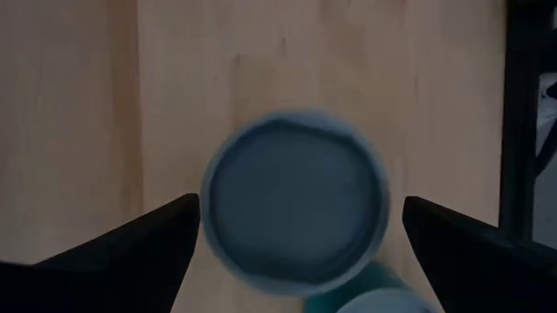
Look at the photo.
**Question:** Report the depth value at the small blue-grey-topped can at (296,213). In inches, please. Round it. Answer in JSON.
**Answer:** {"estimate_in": 4}

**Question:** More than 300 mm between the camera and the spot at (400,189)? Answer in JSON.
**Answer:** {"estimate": false}

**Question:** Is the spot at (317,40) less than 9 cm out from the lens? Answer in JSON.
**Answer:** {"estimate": false}

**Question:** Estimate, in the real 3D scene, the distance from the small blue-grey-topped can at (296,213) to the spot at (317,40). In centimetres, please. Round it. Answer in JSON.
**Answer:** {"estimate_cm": 10}

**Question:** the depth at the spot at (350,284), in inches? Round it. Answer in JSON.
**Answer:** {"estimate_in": 6}

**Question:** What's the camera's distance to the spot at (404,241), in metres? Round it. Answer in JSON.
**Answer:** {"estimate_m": 0.17}

